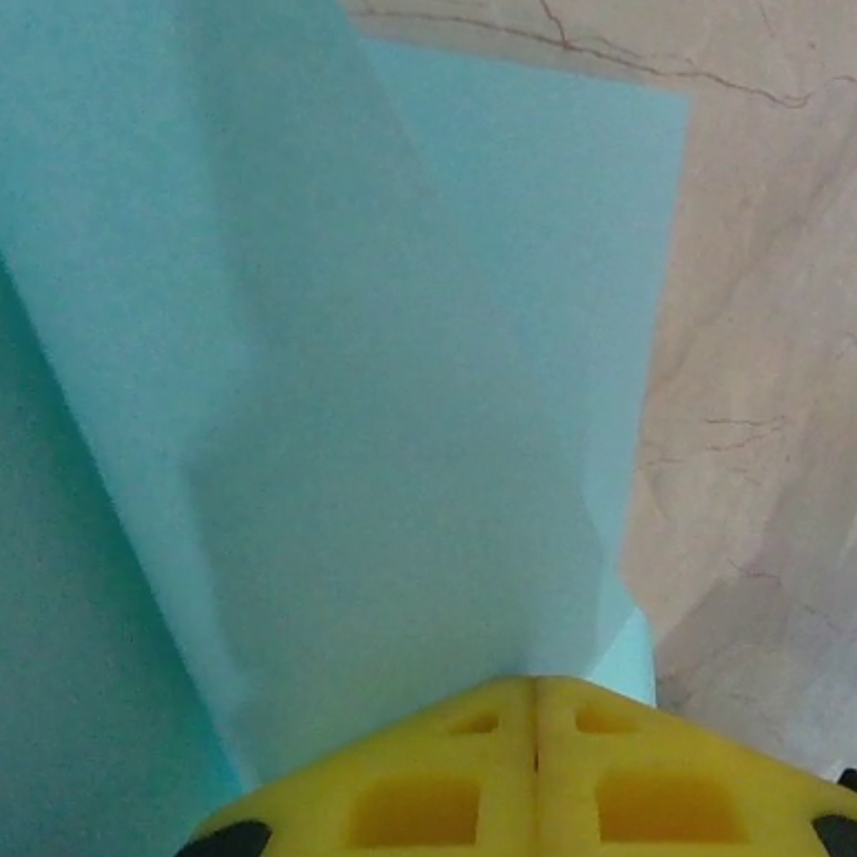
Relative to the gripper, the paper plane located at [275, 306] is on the left.
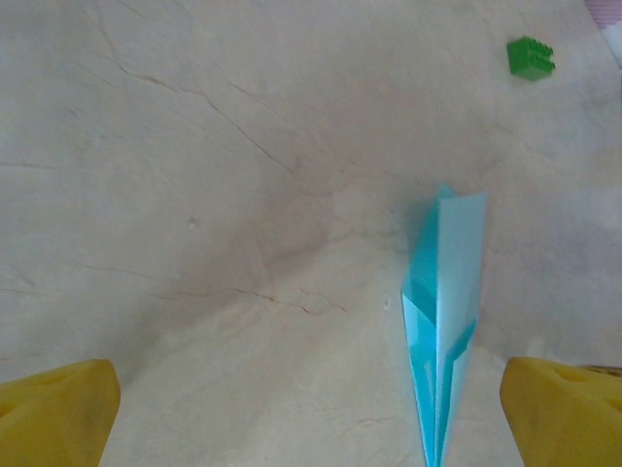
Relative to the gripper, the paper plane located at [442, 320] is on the right.
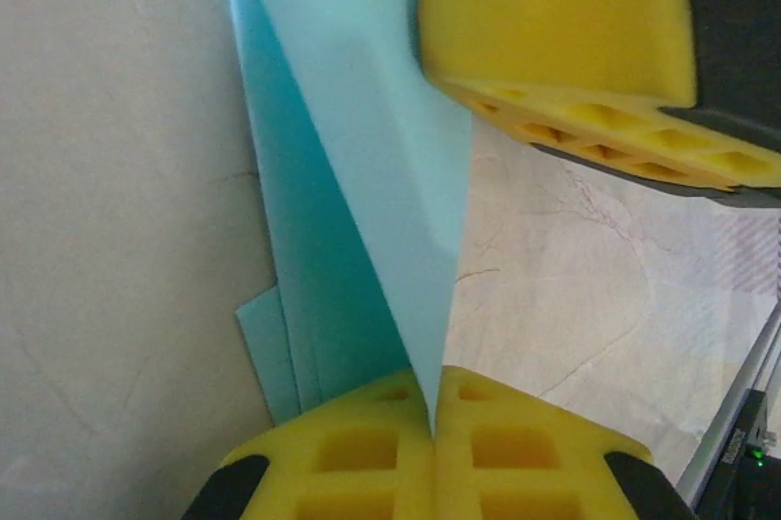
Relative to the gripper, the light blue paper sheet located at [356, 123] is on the left.
